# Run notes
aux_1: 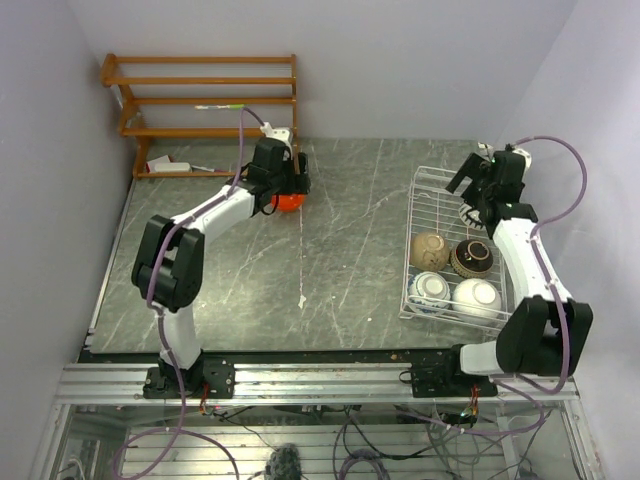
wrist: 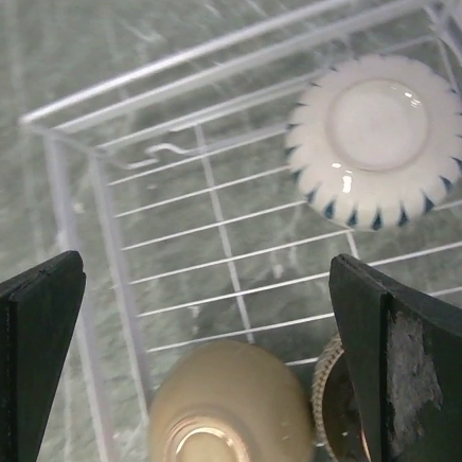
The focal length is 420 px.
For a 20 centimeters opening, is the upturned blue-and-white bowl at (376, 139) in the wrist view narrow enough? yes
